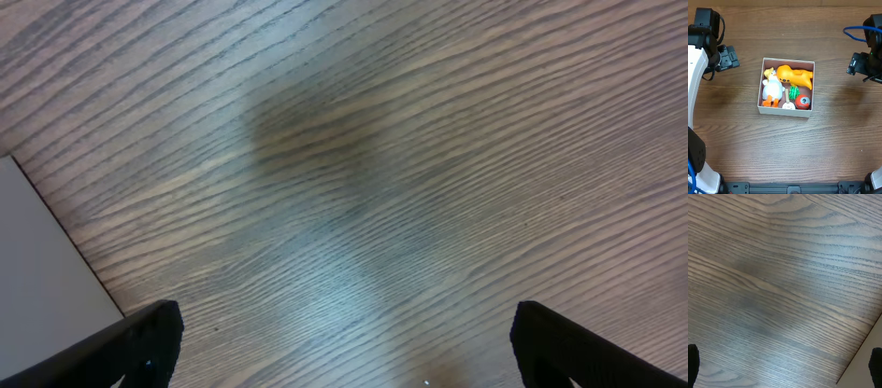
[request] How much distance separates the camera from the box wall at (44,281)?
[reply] 204 mm
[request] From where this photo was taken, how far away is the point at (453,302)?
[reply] 286 mm
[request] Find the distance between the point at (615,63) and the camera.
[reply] 238 mm
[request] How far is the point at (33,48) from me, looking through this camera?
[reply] 199 mm
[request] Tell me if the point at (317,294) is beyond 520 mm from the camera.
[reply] no
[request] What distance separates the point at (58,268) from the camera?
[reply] 217 mm
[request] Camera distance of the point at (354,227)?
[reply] 256 mm
